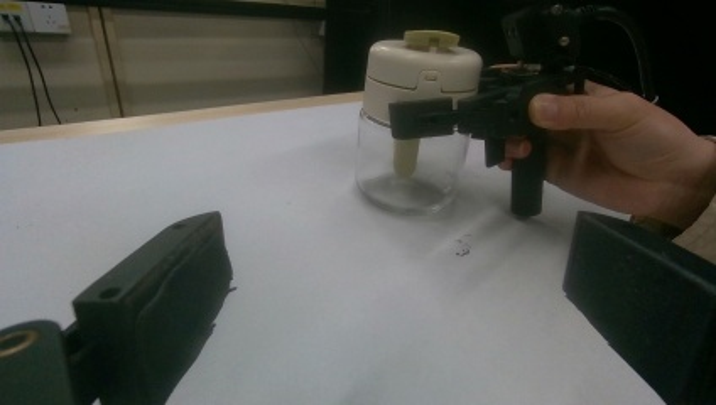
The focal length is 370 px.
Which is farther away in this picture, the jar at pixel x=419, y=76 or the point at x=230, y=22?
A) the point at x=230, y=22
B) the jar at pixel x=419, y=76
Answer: A)
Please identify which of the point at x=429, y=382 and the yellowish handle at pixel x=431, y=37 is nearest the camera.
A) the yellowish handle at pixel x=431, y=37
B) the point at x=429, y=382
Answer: B)
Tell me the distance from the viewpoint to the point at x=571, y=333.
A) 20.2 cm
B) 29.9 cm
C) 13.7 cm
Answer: A)
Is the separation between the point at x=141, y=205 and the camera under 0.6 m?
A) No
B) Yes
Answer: B)
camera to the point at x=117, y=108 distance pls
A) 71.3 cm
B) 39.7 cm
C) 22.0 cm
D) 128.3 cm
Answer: D)
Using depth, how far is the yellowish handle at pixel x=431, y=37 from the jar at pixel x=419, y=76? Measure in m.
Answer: 0.029 m.
